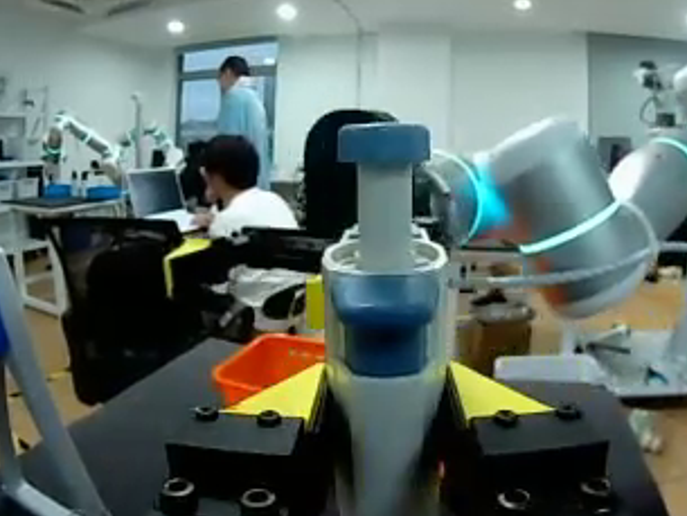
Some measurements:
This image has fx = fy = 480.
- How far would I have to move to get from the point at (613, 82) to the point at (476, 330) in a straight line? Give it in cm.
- 394.3 cm.
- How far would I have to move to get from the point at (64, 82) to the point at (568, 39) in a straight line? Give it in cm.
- 566.3 cm.
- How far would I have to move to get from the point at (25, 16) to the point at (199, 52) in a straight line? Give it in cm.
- 257.7 cm.
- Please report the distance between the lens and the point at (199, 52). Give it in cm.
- 579.8 cm.
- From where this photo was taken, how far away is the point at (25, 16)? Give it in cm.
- 364.1 cm.
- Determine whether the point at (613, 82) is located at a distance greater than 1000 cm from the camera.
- Nope.
